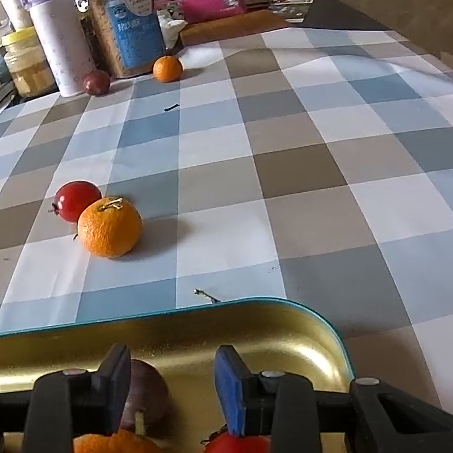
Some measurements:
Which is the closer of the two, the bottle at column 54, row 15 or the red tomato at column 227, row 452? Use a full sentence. Checking the bottle at column 54, row 15 against the red tomato at column 227, row 452, the one with less depth is the red tomato.
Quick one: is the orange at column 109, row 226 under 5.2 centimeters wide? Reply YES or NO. YES
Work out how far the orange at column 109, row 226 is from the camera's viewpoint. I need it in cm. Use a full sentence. From the viewpoint of this photo, the orange at column 109, row 226 is 27.2 centimeters away.
